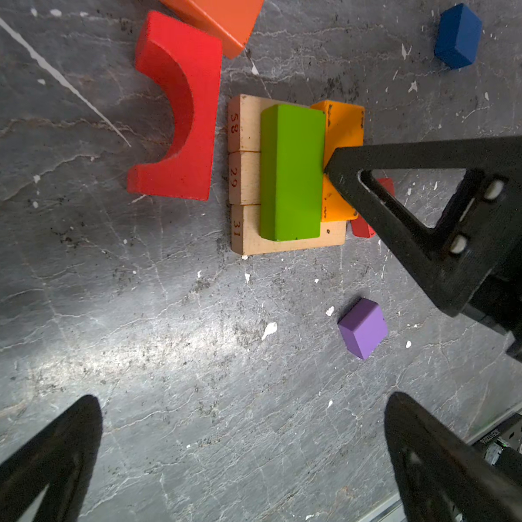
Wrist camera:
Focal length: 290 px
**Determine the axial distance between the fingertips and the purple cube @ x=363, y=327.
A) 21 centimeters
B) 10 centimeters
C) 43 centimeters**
B) 10 centimeters

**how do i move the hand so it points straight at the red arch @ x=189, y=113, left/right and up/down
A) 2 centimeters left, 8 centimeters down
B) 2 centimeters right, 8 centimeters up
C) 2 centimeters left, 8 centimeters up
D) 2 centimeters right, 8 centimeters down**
C) 2 centimeters left, 8 centimeters up

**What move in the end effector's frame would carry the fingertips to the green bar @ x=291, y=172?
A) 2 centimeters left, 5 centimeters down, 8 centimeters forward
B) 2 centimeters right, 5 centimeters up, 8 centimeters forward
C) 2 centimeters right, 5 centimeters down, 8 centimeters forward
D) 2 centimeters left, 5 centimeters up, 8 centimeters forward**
B) 2 centimeters right, 5 centimeters up, 8 centimeters forward

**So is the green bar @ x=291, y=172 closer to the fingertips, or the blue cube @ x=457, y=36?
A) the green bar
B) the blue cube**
A) the green bar

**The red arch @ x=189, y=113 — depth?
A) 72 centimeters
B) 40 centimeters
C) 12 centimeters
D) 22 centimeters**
C) 12 centimeters

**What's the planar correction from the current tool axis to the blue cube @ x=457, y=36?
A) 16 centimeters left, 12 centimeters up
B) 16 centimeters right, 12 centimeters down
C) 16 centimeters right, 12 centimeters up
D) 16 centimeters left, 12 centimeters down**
C) 16 centimeters right, 12 centimeters up

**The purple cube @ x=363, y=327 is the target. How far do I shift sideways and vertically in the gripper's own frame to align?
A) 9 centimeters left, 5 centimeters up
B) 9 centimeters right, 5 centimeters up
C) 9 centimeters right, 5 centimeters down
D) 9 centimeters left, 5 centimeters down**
C) 9 centimeters right, 5 centimeters down

